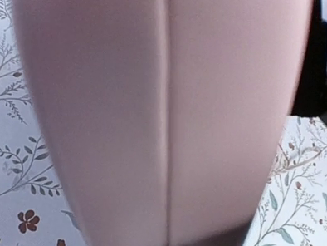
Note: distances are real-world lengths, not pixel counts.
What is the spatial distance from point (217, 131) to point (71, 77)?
23 millimetres

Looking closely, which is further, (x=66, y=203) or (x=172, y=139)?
(x=66, y=203)

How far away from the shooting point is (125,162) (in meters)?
0.04

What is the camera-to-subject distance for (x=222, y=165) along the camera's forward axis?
4.4 centimetres

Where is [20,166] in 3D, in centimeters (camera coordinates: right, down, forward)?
(-10.8, 3.2, 19.3)

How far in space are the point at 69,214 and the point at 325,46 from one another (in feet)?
0.62

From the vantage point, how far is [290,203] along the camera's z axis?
0.30 metres

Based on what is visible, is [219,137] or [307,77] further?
[307,77]

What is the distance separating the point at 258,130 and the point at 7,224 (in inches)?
7.44

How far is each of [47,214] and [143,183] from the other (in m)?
0.17

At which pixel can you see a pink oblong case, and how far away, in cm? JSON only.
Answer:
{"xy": [161, 110], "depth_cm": 4.0}

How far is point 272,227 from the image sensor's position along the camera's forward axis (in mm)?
266

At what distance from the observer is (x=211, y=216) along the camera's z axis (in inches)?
1.96

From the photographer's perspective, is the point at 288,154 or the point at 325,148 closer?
the point at 288,154

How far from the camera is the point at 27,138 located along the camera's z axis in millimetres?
207

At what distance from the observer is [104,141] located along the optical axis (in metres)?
0.04

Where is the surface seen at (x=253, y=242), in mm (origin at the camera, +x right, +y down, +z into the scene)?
(87, 114, 247)

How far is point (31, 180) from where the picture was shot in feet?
0.63
